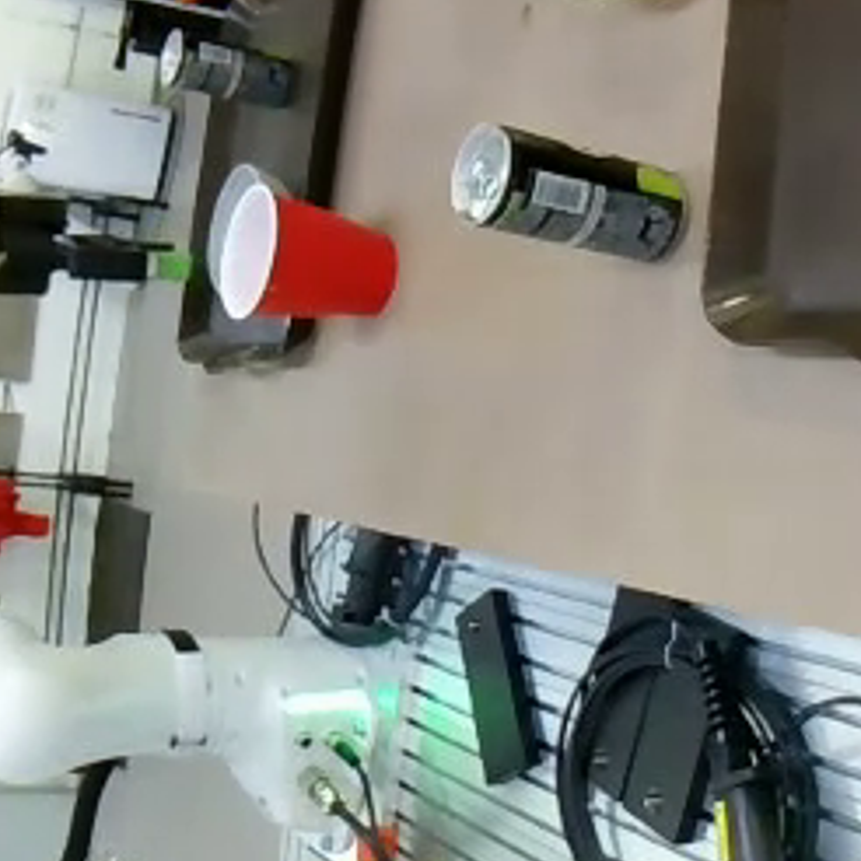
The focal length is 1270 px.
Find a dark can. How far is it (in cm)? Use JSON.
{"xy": [519, 183], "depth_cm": 58.7}
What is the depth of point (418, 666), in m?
1.142
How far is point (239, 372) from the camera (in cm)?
116.9
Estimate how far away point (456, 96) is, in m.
0.865
